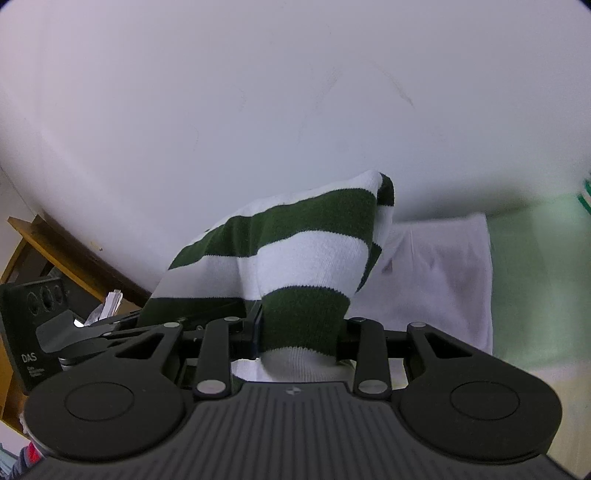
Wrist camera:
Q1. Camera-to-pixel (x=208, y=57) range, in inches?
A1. 11.5

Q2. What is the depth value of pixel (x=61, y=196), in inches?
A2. 36.1

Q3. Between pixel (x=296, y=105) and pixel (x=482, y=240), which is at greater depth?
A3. pixel (x=296, y=105)

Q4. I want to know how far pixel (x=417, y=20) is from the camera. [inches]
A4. 7.3

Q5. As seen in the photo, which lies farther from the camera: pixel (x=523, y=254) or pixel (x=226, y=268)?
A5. pixel (x=523, y=254)

